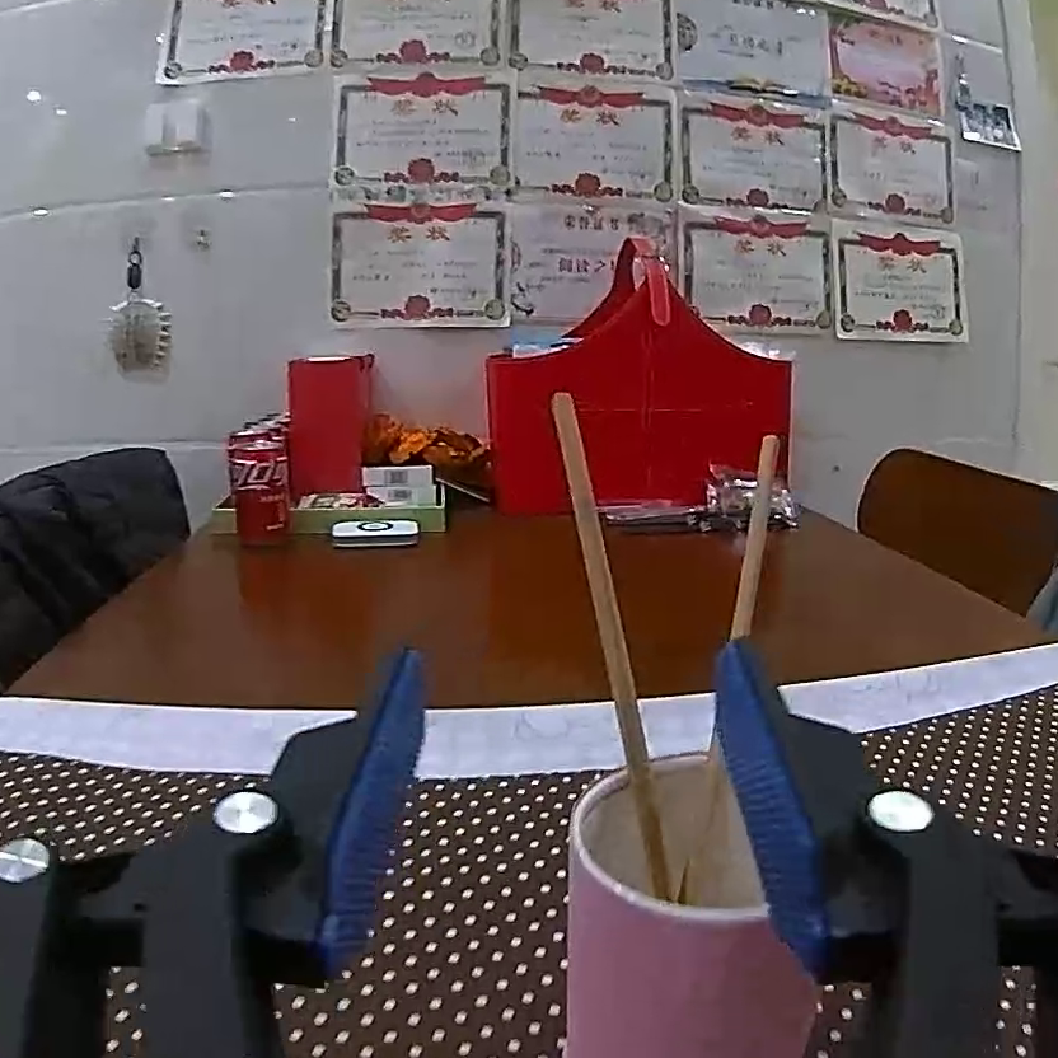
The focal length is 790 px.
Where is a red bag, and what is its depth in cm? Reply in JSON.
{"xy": [668, 398], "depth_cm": 101.8}
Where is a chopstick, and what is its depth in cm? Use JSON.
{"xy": [660, 862], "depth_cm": 20.3}
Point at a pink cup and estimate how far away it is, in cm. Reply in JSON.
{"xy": [688, 1006], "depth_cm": 16.0}
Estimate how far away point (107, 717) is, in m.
0.413
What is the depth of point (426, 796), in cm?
37.5
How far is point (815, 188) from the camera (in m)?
1.205
